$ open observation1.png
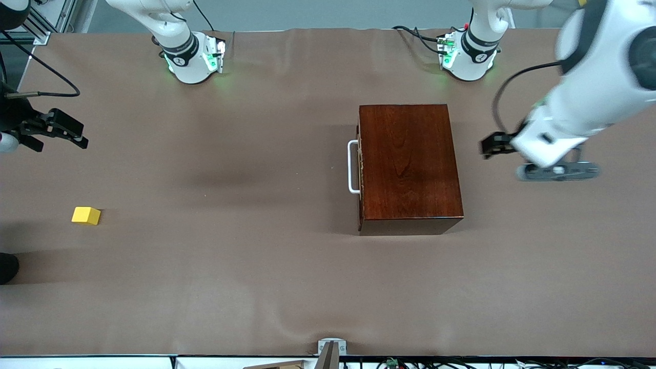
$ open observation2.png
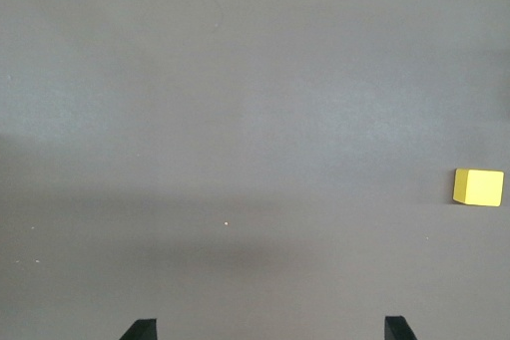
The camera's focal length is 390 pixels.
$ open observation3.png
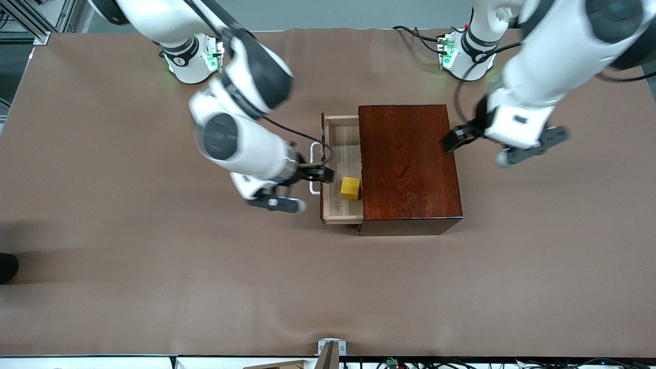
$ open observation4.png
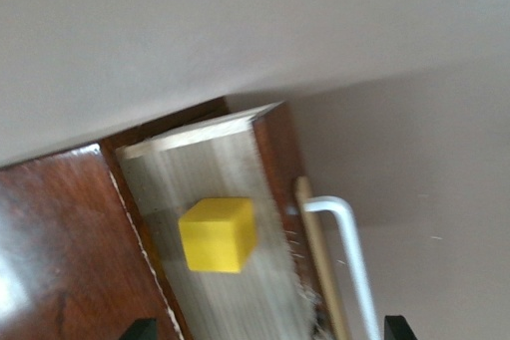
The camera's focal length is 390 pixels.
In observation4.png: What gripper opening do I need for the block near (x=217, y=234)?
approximately 6.4 centimeters

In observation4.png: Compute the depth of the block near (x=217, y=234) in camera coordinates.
approximately 30.1 centimeters

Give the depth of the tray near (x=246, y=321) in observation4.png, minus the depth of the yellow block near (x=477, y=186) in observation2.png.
-16.1 centimeters

